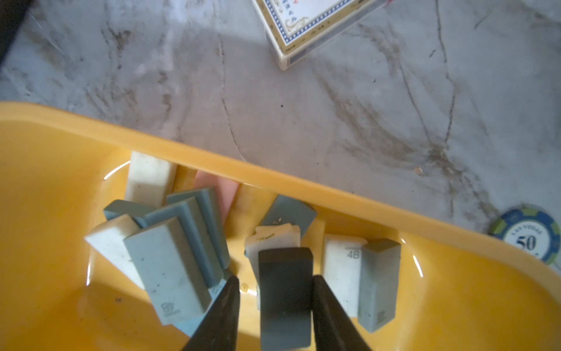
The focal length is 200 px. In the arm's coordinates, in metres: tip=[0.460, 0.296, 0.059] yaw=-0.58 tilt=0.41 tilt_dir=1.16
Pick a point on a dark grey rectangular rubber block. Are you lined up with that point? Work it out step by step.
Dark grey rectangular rubber block: pixel (285, 297)
Spot straight below the gripper: (277, 287)
Error right in the picture ≈ 0.004 m
Error up in the picture ≈ 0.000 m
Picture right, in the arm's axes = (cos(yaw), sin(yaw)) = (cos(-0.58), sin(-0.58)) = (0.836, -0.548)
Picture up, in the arm's axes = (-sin(yaw), cos(yaw)) = (0.548, 0.836)
Move = error right * picture right + error up * picture up = 0.004 * (0.836, -0.548) + 0.000 * (0.548, 0.836) = (0.003, -0.002) m
Target = tip + move = (0.460, 0.296) + (0.003, -0.002) = (0.463, 0.294) m
Length of the move = sqrt(0.003^2 + (-0.002)^2) = 0.004 m
Lined up (within 0.02 m)? 0.004 < 0.02, so yes
